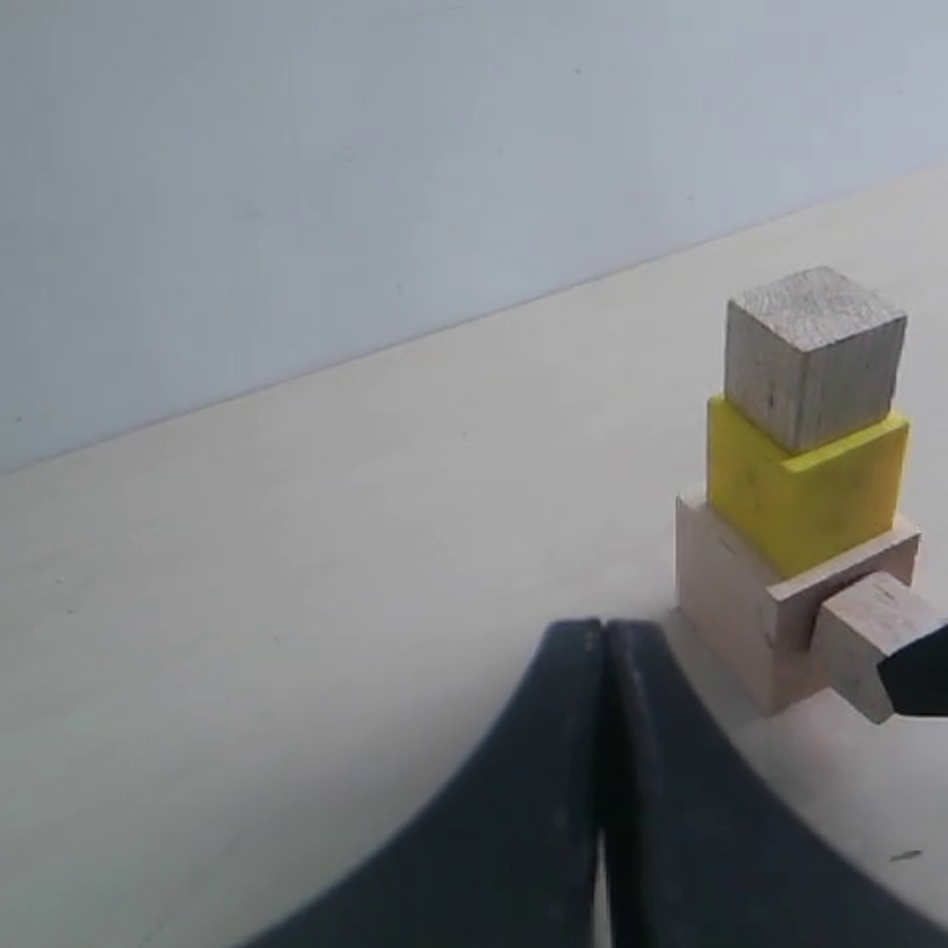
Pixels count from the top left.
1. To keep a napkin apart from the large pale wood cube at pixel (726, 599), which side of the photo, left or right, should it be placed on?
left
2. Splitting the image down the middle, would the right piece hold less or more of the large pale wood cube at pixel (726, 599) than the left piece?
more
